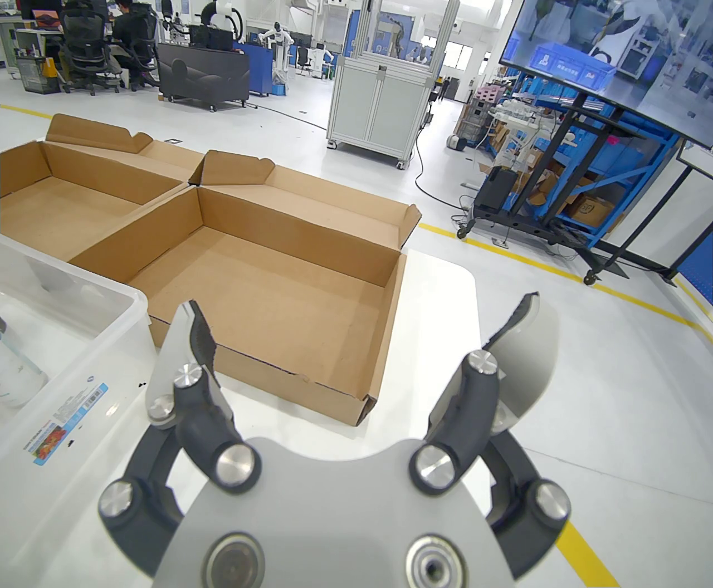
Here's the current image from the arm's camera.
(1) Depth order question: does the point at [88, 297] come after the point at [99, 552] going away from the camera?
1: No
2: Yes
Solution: 2: Yes
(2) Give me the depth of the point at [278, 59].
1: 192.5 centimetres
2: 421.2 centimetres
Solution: 2: 421.2 centimetres
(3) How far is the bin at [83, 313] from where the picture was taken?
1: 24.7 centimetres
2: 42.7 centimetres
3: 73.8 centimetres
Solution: 1: 24.7 centimetres
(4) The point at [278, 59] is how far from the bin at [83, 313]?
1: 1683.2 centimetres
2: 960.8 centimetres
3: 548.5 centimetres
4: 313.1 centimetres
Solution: 3: 548.5 centimetres
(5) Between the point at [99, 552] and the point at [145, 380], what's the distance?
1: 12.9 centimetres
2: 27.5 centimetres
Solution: 1: 12.9 centimetres
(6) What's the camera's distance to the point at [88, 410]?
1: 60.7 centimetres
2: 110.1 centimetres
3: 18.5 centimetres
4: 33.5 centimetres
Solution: 3: 18.5 centimetres
